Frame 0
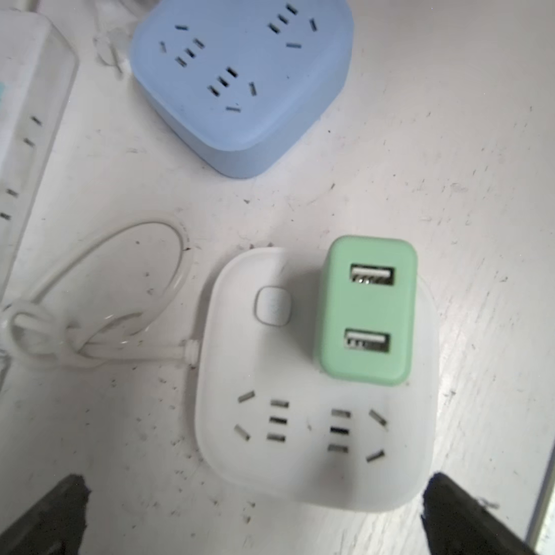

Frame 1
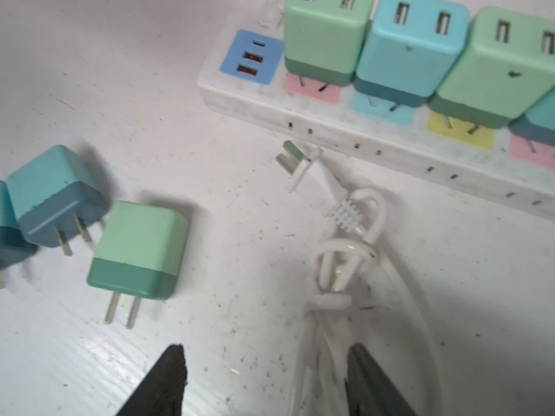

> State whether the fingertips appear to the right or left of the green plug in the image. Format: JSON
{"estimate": "right"}
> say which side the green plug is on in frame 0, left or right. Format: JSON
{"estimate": "right"}
